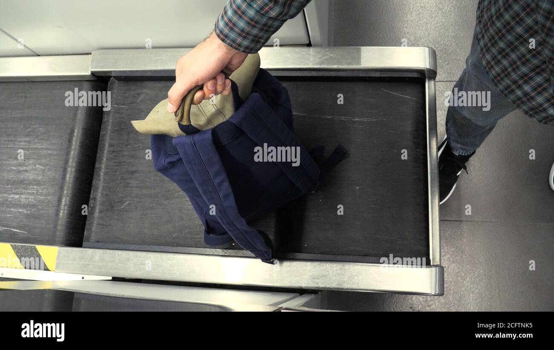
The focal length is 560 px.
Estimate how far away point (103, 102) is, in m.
1.87
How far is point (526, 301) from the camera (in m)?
1.95
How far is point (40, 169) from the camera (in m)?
1.82
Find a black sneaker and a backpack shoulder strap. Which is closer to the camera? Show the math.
Black sneaker: at (449, 169), depth: about 192.3 cm
Backpack shoulder strap: at (220, 192), depth: about 139.2 cm
Comparison: 139.2 < 192.3
Closer: backpack shoulder strap
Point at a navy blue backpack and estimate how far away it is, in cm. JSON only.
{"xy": [237, 166], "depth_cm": 144.1}
